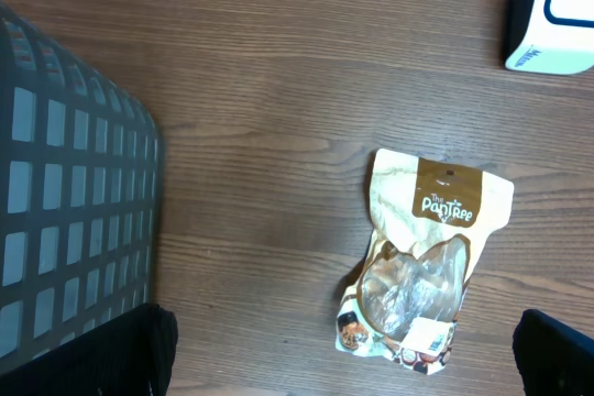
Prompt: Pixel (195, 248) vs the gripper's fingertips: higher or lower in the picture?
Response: Higher

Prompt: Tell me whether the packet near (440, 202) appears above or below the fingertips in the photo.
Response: Above

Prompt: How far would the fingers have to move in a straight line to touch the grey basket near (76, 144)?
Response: 223 millimetres

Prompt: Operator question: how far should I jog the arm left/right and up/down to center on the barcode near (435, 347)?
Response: Right by 99 millimetres; down by 232 millimetres

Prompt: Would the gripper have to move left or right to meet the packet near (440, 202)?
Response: Right

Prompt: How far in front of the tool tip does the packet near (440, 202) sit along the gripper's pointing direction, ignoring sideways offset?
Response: 245 millimetres

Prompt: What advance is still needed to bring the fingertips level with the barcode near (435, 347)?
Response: 196 millimetres

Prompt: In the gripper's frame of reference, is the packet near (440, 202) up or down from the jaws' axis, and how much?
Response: Down by 87 millimetres

